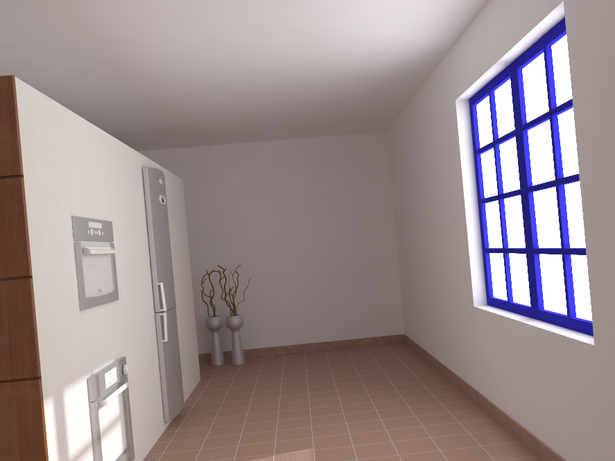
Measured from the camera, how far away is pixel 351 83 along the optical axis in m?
4.95

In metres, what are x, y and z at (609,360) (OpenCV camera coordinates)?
(1.19, 0.51, 2.38)

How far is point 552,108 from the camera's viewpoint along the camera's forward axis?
2.95 metres

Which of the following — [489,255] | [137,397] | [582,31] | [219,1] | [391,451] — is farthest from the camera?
[489,255]

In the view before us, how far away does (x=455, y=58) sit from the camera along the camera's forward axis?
4.17 meters

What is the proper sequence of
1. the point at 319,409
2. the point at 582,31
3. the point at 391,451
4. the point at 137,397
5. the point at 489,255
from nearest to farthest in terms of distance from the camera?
1. the point at 582,31
2. the point at 391,451
3. the point at 137,397
4. the point at 489,255
5. the point at 319,409

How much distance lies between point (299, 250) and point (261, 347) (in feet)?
3.98

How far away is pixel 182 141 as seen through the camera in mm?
6788

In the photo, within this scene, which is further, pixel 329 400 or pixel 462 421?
pixel 329 400

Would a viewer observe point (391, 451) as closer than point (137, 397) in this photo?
Yes

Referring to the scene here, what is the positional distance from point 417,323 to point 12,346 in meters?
4.54

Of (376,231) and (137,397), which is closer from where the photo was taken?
(137,397)

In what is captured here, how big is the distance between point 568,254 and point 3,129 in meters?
2.53

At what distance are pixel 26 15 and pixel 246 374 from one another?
4011 millimetres

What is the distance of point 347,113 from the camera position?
19.9ft

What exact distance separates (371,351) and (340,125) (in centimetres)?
251

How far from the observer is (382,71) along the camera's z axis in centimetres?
467

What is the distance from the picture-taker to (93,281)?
10.4ft

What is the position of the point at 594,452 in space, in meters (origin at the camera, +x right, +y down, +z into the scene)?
(1.23, 0.95, 2.57)

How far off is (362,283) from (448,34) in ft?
12.4

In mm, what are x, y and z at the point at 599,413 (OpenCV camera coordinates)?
(1210, 759, 2500)

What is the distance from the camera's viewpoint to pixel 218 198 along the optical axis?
7.19 metres

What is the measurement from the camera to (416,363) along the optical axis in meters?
5.91
